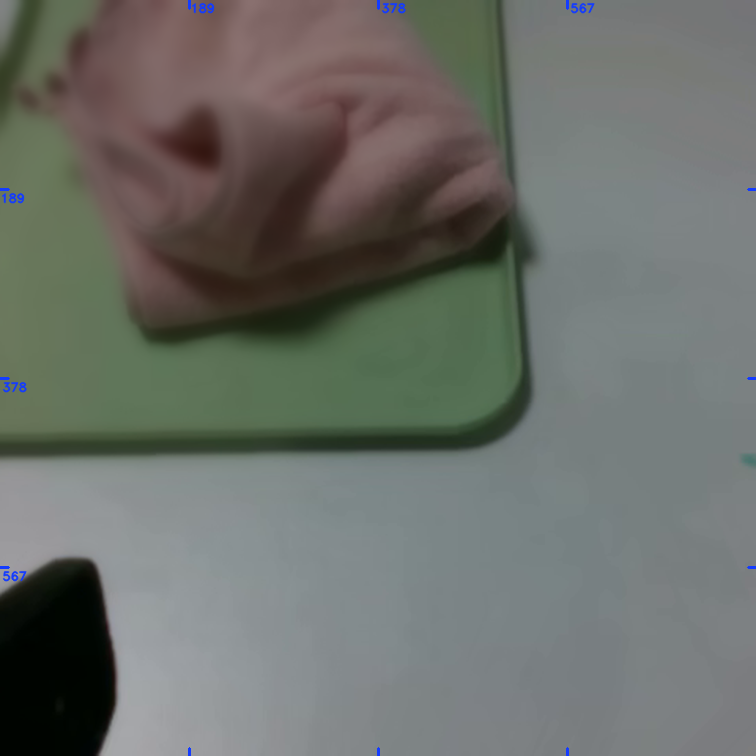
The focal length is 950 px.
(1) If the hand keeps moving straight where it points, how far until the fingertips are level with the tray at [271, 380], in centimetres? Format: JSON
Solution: {"value_cm": 29.5}
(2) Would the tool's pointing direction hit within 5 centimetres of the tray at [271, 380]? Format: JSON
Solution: {"value": false}
